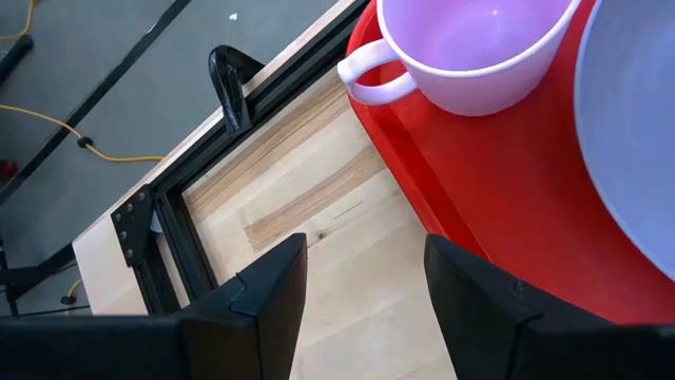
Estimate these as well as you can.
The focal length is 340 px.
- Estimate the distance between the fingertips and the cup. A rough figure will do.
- 0.18m away.
